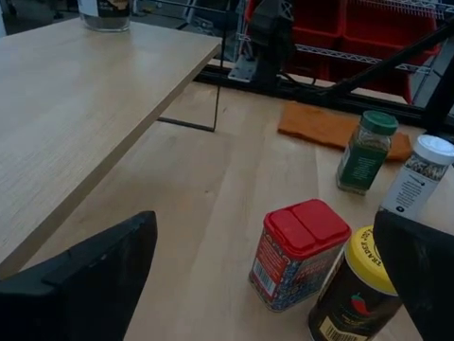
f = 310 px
1. Which way does the green-lidded spice jar located at (366, 152) slide in the picture if it's pulled away from the small white-lidded jar located at (436, 152), left or right?
left
2. Looking from the camera, on which side of the small white-lidded jar located at (436, 152) would you find the yellow-lidded jar located at (357, 304), left or right?
left
3. Towing the yellow-lidded jar located at (357, 304) and the green-lidded spice jar located at (366, 152) away from the lens together, is the green-lidded spice jar located at (366, 152) the trailing one?
no
4. Using a camera frame where z increases straight out from the lens, is the z value of the small white-lidded jar located at (436, 152) larger than that of the yellow-lidded jar located at (357, 304)?
yes
